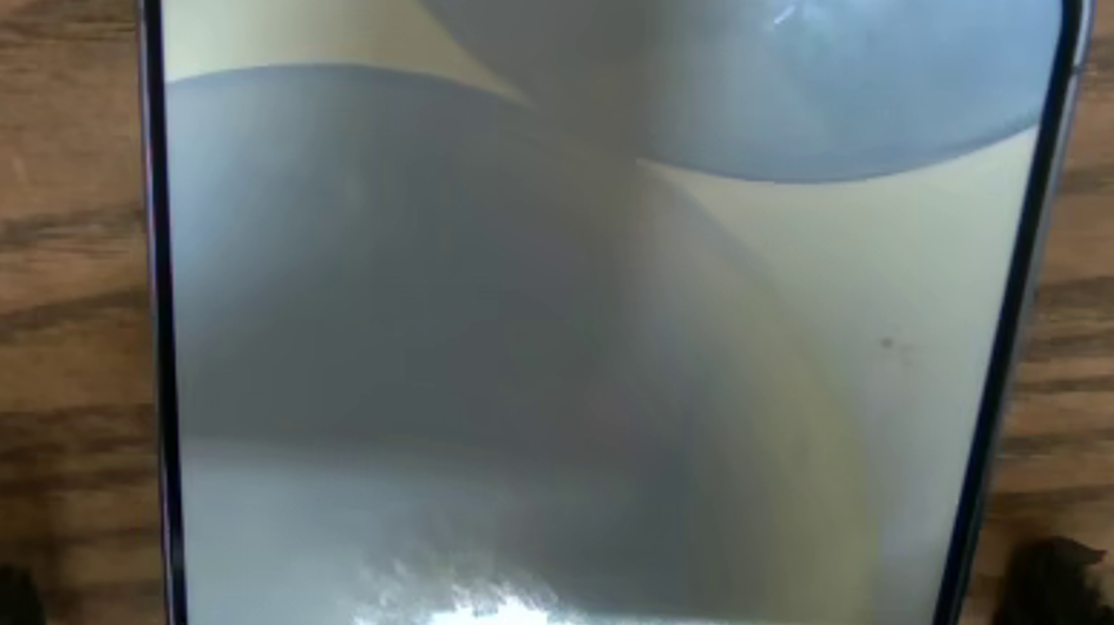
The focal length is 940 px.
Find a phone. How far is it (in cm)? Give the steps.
Pixel: (603, 131)
Opposite edges: (156, 332), (1014, 332)
Span in the image = 1014 − 156 = 858 px
Actual span ≈ 7.8 cm
Distance from the camera = focal length × actual span ÷ span in the image = 940 × 7.8 ÷ 858 = 8.5 cm
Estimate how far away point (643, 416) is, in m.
0.087
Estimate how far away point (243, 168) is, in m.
0.080
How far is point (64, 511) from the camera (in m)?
0.097
